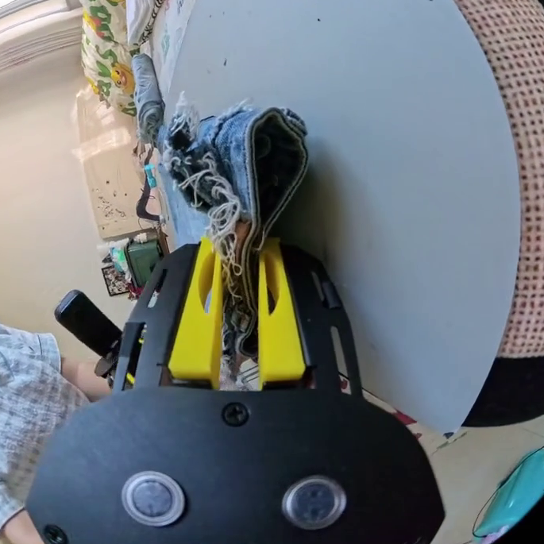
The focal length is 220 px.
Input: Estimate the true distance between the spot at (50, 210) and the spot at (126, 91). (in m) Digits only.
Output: 1.42
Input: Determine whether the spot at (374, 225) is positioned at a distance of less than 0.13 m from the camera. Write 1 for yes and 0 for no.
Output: 1
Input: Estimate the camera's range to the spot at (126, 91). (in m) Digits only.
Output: 0.81
